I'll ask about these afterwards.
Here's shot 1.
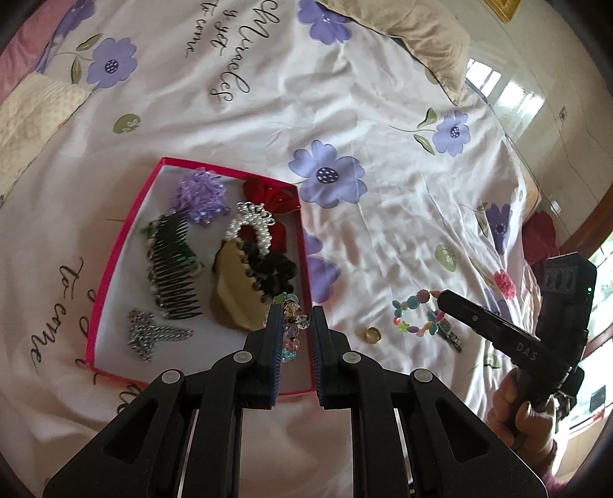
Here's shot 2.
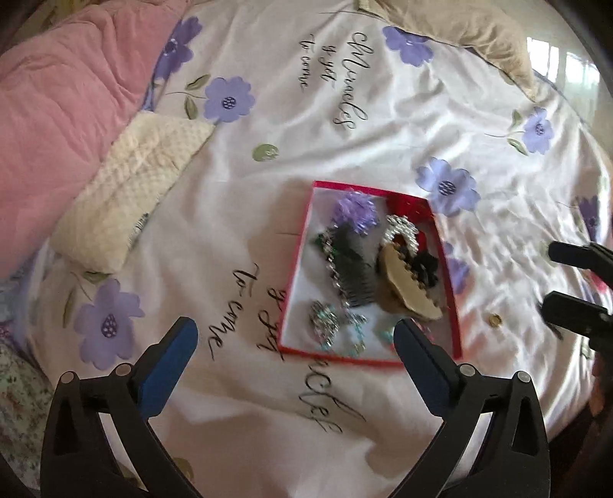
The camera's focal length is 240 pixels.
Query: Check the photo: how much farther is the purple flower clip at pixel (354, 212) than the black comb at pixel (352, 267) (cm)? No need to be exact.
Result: It's 6 cm farther away.
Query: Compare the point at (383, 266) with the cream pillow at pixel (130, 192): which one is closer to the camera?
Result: That would be the point at (383, 266).
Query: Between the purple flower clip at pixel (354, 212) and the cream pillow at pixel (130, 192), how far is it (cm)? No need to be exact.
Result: roughly 40 cm
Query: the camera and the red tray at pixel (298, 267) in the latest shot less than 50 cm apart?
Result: Yes.
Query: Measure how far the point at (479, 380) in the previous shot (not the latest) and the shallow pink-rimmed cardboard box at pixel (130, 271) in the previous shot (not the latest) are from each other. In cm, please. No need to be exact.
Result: About 49 cm, straight-line.
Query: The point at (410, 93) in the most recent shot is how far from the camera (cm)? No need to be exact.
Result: Roughly 41 cm.
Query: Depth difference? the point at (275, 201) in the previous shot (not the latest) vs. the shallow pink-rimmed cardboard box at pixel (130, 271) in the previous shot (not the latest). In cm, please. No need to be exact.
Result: The gap is 12 cm.
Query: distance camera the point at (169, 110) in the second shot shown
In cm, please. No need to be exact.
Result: Roughly 51 cm.
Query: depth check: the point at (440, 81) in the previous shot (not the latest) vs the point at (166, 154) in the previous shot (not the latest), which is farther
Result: the point at (440, 81) in the previous shot (not the latest)
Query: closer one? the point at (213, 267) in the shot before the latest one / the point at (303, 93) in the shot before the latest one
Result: The point at (213, 267) in the shot before the latest one is nearer.
